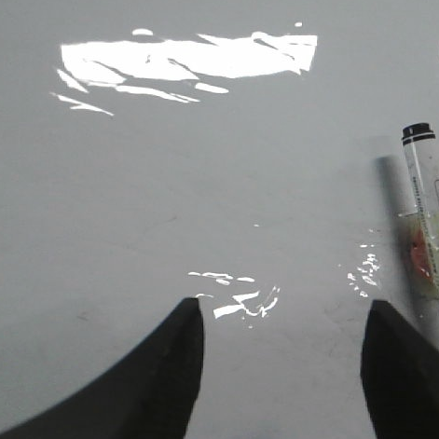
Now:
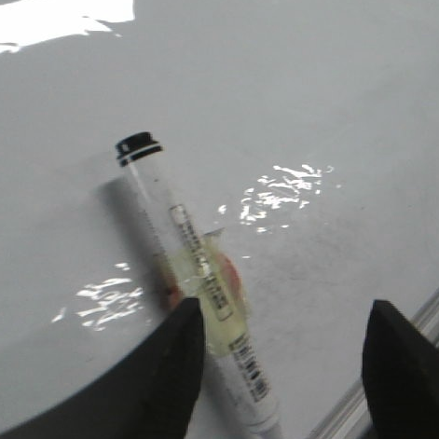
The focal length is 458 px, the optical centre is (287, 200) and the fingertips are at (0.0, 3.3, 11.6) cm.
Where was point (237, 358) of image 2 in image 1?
out of view
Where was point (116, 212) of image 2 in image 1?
[384, 179]
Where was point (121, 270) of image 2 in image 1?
[379, 221]
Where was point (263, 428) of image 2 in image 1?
out of view
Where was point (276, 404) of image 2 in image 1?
out of view
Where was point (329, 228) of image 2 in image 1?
out of view
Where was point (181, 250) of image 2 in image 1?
[437, 212]
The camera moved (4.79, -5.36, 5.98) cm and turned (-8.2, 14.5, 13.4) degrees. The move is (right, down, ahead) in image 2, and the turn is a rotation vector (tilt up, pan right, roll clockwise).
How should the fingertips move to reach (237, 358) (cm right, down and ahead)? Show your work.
Match in image 1: out of view, so can't triangulate
Depth ≈ 16.9 cm
Right of the camera = (x − centre x) × depth / focal length = (237 − 287) × 16.9 / 458 = -1.8 cm
Down from the camera = (y − centre y) × depth / focal length = (358 − 200) × 16.9 / 458 = 5.8 cm
From the fingertips = (right, down, depth) − fingertips = (-1.8, 5.8, 16.9) − (0.0, 3.3, 11.6) = (-1.8, 2.5, 5.3) cm
Between the fingers? no
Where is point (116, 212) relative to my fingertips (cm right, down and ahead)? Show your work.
Match in image 1: (384, 179)
Lens distortion: small
Without the rotation = (384, 179) rotated by (8.2, -14.5, -13.4) degrees = (253, 105)
Parallax in x = 253 − 116 = 137 px
Pixels from centre = 253 − 287 = -34 px
Depth = (focal length × move right − pixels from centre × move ahead) / parallax = (458 × 4.79 − (-34) × 5.98) / 137 = (2193.82 − (-203.32)) / 137 = 2397.14 / 137 = 17.5 cm
Right of the camera = (x − centre x) × depth / focal length = (116 − 287) × 17.5 / 458 = -6.5 cm
Down from the camera = (y − centre y) × depth / focal length = (212 − 200) × 17.5 / 458 = 0.5 cm
From the fingertips = (right, down, depth) − fingertips = (-6.5, 0.5, 17.5) − (0.0, 3.3, 11.6) = (-6.5, -2.8, 5.9) cm
Between the fingers? no
